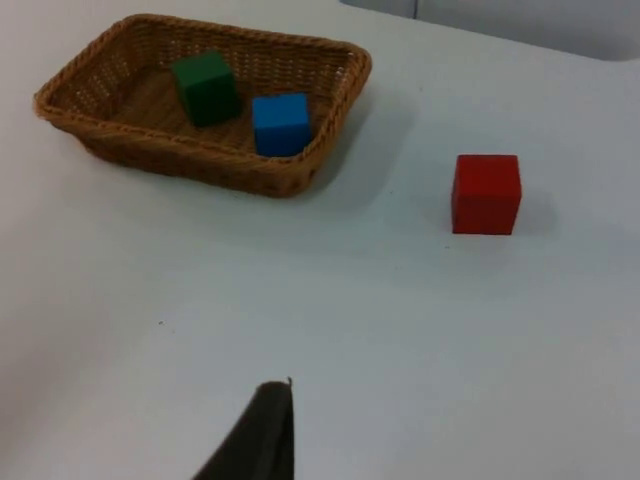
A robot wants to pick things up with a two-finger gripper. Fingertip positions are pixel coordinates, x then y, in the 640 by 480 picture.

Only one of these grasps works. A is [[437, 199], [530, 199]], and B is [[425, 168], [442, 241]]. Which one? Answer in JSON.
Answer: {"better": "A", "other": "slips"}

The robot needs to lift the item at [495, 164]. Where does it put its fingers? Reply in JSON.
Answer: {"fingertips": [[441, 199], [526, 201]]}

